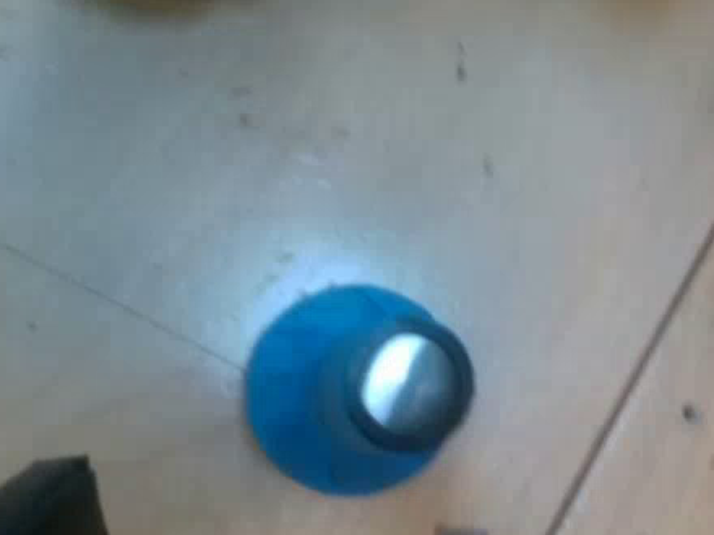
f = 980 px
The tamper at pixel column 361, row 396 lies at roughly 166 mm from the camera.
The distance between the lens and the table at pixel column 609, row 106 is 259 mm.
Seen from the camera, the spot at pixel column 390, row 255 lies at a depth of 243 mm.
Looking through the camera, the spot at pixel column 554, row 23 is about 260 mm away.
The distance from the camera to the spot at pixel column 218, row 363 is 233 mm.
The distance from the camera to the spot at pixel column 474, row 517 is 236 mm.
